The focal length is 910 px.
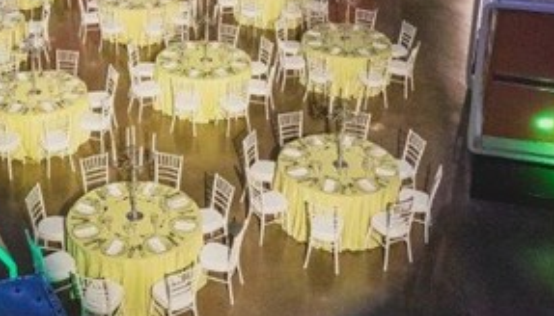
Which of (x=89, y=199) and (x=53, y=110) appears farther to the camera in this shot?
(x=53, y=110)

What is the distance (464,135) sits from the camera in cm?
1189

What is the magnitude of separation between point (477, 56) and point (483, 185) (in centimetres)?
169

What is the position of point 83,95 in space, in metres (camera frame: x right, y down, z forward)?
(-2.34, -0.76, 10.85)

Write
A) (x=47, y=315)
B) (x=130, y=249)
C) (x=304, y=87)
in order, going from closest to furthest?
1. (x=47, y=315)
2. (x=130, y=249)
3. (x=304, y=87)

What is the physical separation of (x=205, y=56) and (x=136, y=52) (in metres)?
1.87

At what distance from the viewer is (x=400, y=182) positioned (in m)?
9.53

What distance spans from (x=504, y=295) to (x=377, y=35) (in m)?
5.06

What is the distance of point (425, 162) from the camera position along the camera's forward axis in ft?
36.6

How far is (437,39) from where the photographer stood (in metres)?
15.0

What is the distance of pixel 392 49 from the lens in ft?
42.1

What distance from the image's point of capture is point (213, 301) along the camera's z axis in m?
8.63

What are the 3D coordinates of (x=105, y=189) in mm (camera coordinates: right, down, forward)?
(-1670, 309, 8758)

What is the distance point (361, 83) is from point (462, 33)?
11.8 feet

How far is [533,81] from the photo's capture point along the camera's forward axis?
10.1 meters

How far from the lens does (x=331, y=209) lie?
359 inches

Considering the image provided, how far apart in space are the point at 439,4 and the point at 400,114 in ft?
16.4

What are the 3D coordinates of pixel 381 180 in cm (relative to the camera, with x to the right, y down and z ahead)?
(106, 22, 940)

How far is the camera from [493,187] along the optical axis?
34.4ft

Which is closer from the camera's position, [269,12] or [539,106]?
[539,106]

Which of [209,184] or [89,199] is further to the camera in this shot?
[209,184]

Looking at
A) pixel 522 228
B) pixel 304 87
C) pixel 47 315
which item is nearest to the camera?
pixel 47 315

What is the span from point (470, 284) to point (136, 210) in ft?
11.0
